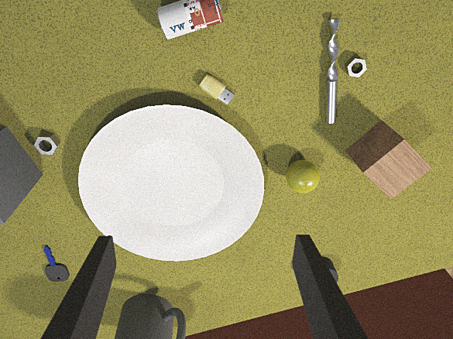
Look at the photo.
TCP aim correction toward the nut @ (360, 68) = 6 inches to the right, then 1 inch up
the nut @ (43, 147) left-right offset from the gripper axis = 6 inches to the left
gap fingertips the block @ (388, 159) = 10 inches
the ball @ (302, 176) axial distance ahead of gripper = 8 inches
